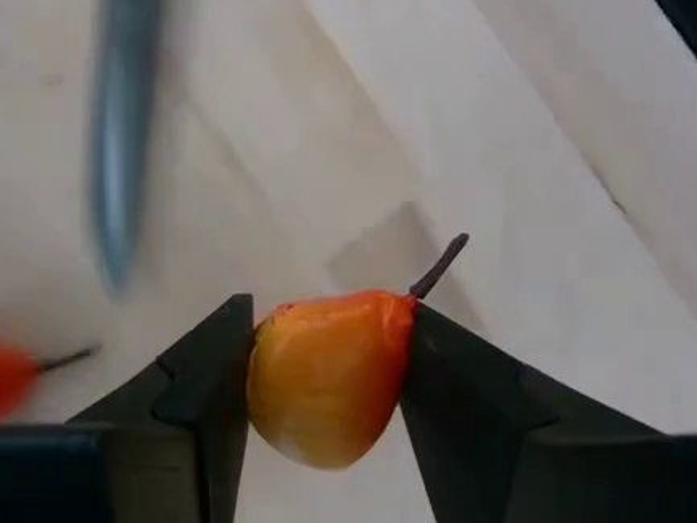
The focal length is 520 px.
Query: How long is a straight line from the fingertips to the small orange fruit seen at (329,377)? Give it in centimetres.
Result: 2.1 centimetres
